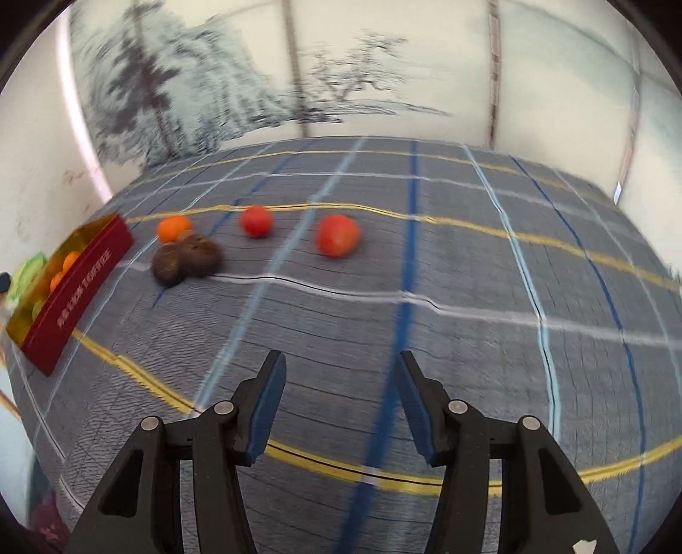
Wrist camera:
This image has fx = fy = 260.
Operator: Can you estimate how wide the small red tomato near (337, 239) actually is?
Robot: approx. 0.03 m
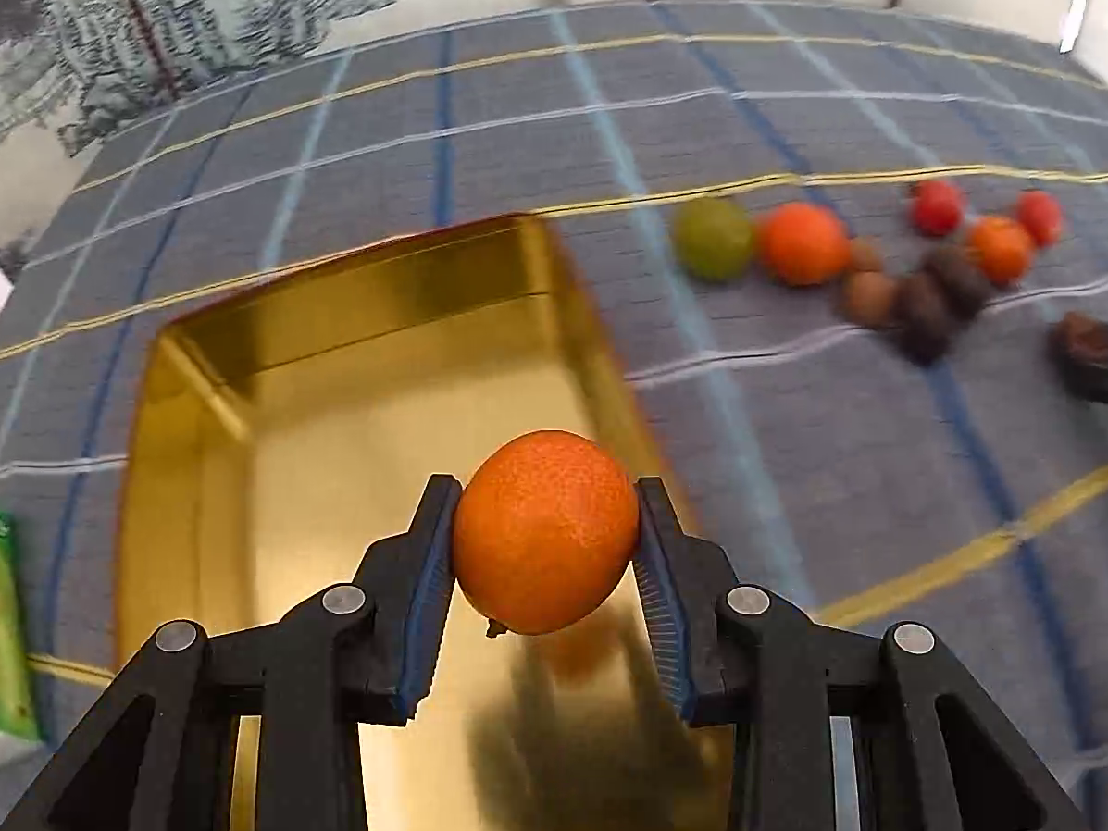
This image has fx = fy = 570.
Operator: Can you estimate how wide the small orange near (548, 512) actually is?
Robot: approx. 0.03 m
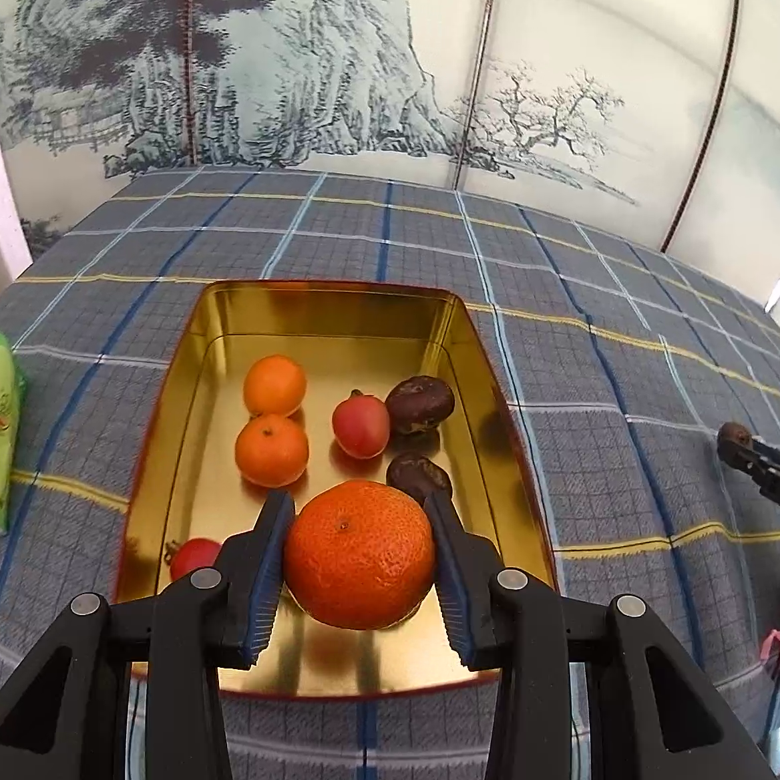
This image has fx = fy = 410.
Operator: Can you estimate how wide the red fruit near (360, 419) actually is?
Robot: approx. 0.03 m
